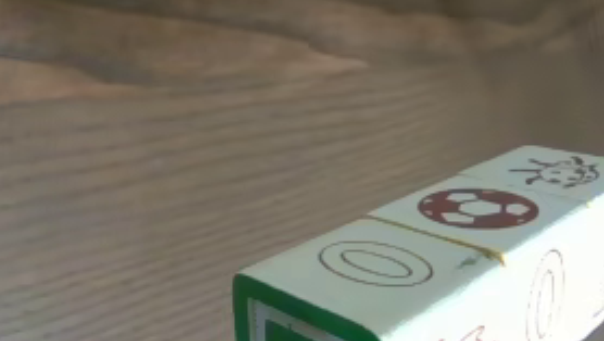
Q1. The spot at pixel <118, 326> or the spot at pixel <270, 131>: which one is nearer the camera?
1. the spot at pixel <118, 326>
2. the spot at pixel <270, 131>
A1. 1

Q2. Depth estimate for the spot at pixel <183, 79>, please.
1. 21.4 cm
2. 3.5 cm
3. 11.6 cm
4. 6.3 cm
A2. 1

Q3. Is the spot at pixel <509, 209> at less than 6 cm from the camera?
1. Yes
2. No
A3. 2

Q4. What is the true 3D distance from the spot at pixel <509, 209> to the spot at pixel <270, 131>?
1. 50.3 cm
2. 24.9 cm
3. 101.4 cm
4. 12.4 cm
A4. 4

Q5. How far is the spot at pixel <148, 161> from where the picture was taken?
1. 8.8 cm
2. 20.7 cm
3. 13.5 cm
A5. 2

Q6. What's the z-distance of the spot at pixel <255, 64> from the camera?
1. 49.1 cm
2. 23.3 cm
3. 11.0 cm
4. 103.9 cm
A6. 2

